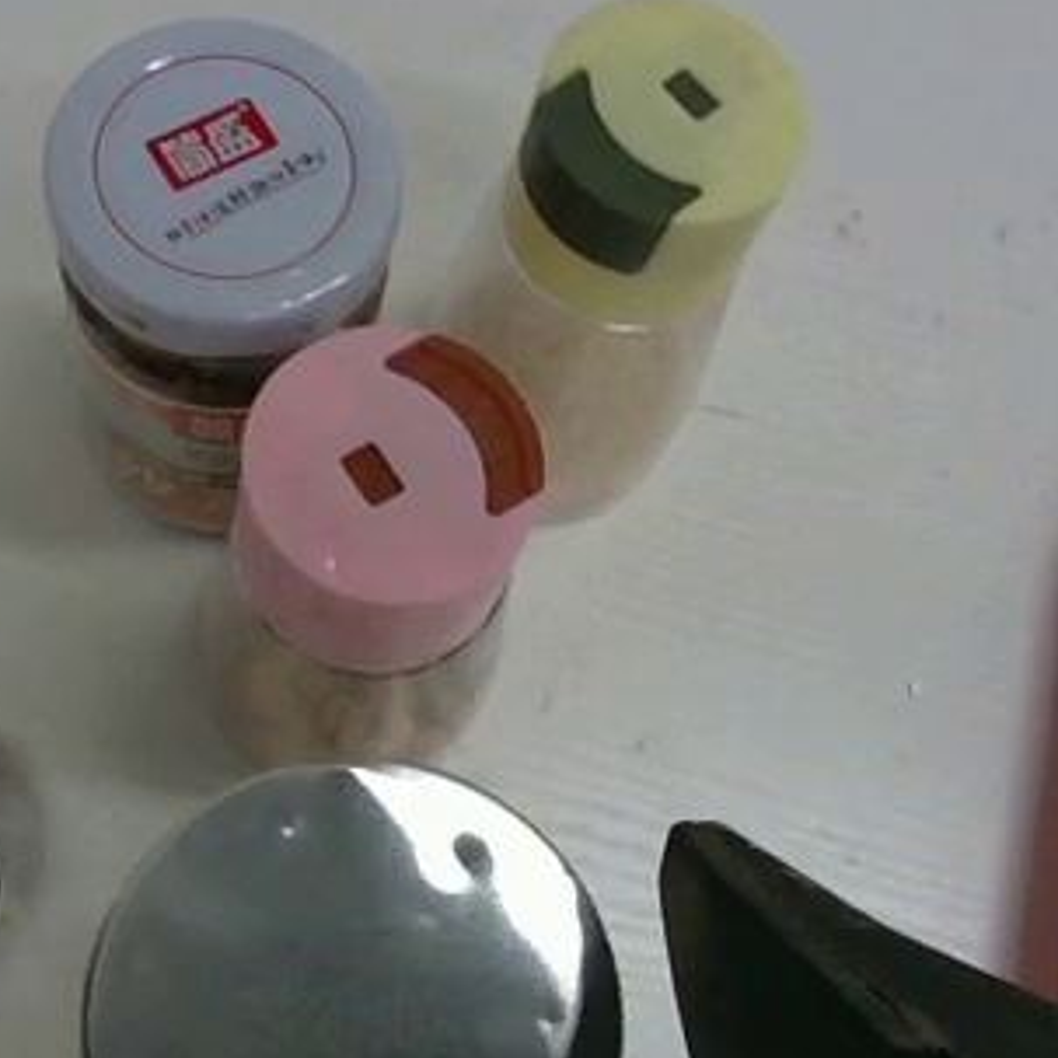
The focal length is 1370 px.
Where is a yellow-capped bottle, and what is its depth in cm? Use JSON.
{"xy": [665, 134], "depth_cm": 22.6}
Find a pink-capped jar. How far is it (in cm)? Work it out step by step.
Pixel: (396, 466)
Opposite edges: (235, 522), (506, 588)
Size in the image = √((506 - 235)² + (588 - 522)²) = 279 px
True size ≈ 4.2 cm
Depth = focal length · true size / size in the image = 1370 · 4.2 / 279 = 20.6 cm
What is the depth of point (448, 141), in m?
0.348
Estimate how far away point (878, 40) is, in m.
0.369
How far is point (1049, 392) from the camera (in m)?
0.345
